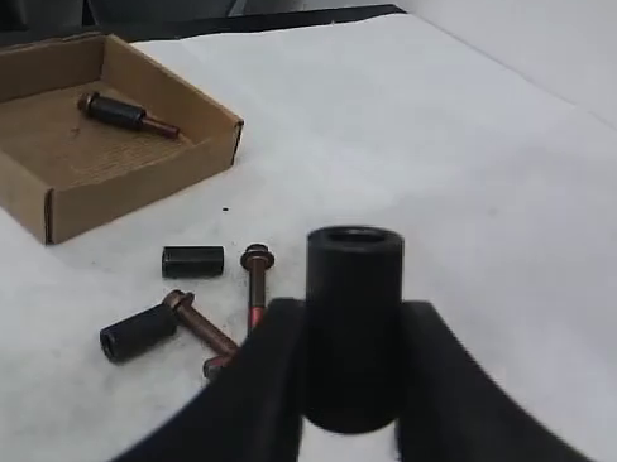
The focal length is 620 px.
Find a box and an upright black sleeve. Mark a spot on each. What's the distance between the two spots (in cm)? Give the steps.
Box: pixel (15, 205), depth ≈ 35.9 cm
Upright black sleeve: pixel (353, 333), depth ≈ 10.6 cm
Gap across the image ≈ 18.9 cm
Depth gap = 35.9 − 10.6 = 25.3 cm
Straight-line distance = √(gap across the image² + depth gap²) = √(18.9² + 25.3²) = 31.6 cm
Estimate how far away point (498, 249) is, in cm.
45.8
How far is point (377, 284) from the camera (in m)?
0.106
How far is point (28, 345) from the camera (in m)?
0.303
